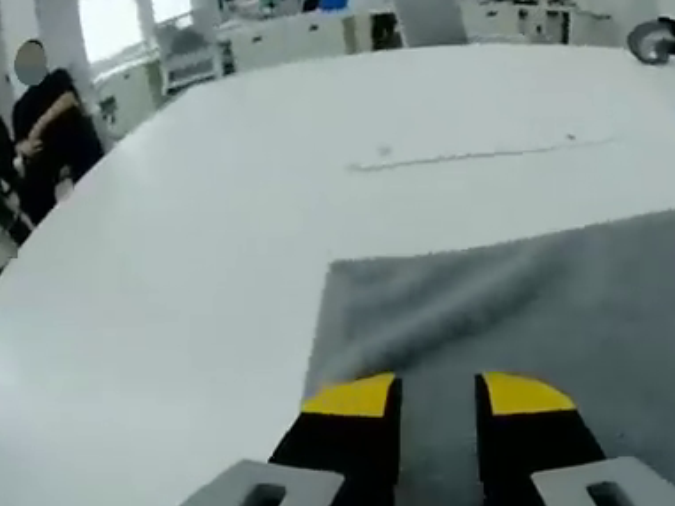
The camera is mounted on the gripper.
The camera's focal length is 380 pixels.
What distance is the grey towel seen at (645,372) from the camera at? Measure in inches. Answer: Roughly 5.2in.
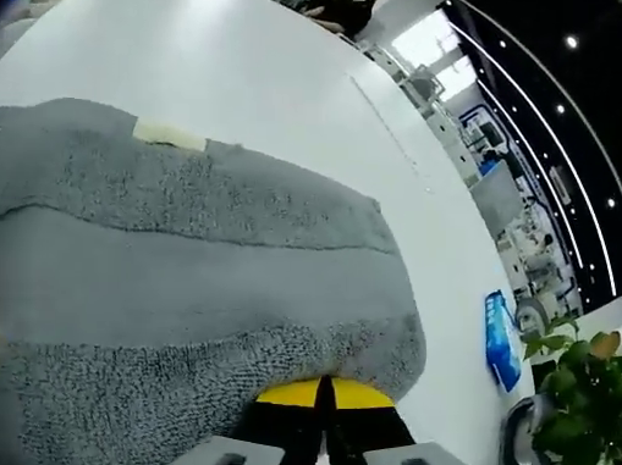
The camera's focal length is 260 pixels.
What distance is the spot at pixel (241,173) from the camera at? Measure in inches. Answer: Roughly 5.2in.
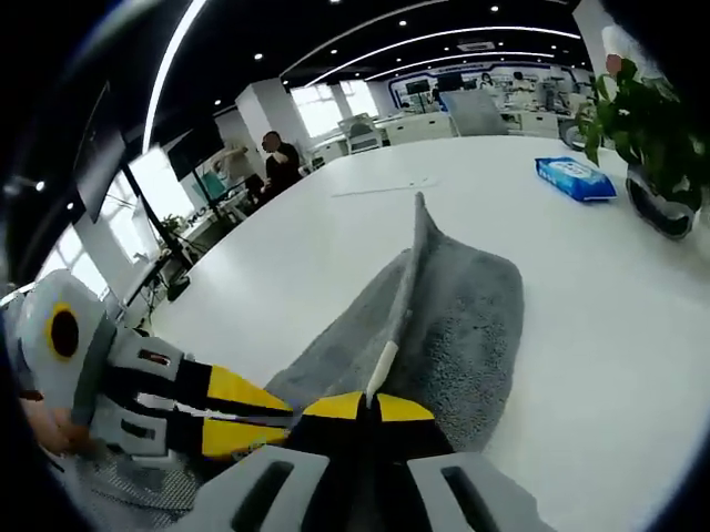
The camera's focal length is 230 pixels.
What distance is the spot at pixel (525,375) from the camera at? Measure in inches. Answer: Roughly 5.3in.
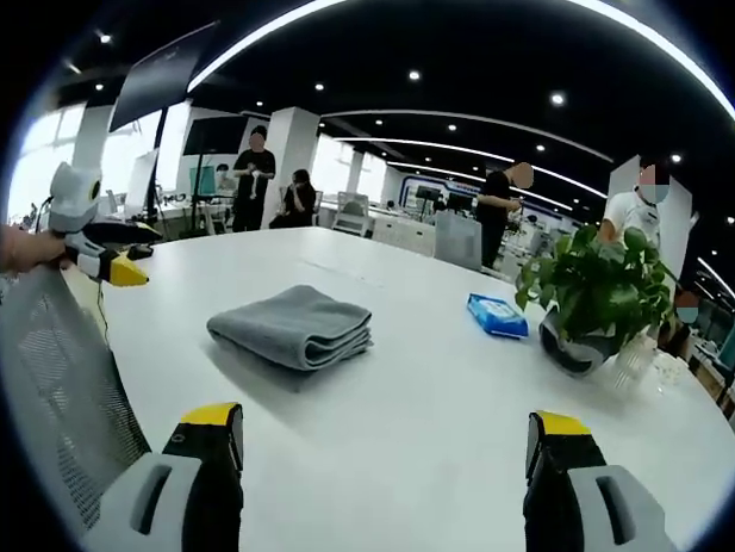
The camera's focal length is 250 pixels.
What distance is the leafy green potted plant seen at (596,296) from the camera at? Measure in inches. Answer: Roughly 11.6in.
